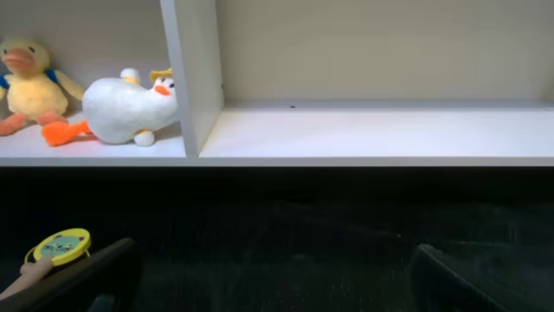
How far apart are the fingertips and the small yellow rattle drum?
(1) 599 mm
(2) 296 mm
2

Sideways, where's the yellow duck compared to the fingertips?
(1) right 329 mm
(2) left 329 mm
2

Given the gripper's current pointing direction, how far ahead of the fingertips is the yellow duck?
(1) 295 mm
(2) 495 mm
1

